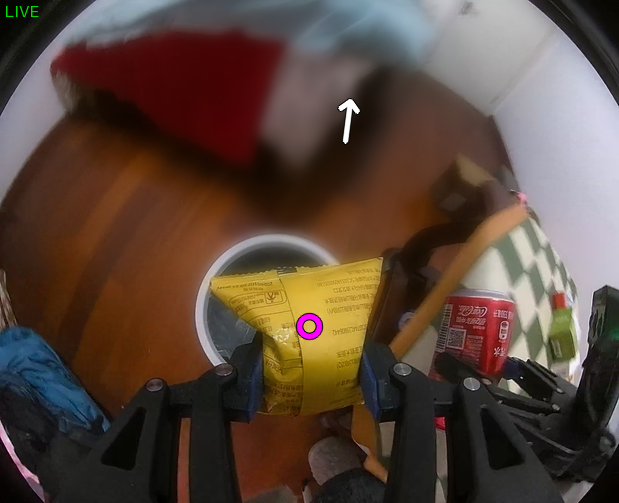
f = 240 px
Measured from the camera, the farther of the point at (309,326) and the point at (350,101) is the point at (350,101).
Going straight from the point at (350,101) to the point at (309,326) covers 0.476 metres.
